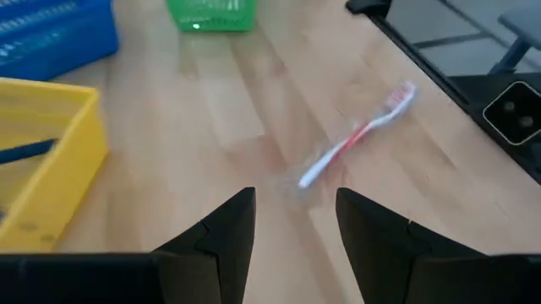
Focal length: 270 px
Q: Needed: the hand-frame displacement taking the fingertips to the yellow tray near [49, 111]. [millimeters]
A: Left: 180 millimeters; up: 16 millimeters; forward: 108 millimeters
